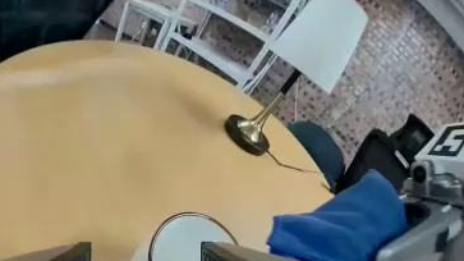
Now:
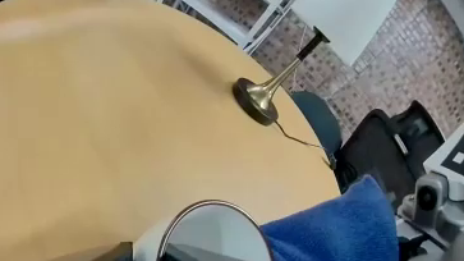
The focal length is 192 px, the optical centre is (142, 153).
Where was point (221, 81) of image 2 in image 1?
[215, 119]
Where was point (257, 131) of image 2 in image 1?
[249, 161]
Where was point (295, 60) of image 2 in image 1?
[279, 94]
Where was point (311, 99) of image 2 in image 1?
[310, 128]
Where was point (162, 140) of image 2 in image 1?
[159, 171]
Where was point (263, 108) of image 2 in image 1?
[254, 140]
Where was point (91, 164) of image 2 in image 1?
[98, 189]
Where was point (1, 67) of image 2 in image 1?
[27, 109]
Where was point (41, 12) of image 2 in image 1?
[59, 62]
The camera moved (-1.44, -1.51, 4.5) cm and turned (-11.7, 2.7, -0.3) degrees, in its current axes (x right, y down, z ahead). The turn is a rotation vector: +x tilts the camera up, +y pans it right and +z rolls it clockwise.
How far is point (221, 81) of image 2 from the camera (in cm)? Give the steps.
In image 1: (215, 119)
Lens distortion: too large to triangulate
Depth ≈ 40.4 cm
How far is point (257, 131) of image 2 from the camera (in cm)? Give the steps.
In image 1: (249, 161)
Lens distortion: too large to triangulate
Depth ≈ 35.6 cm
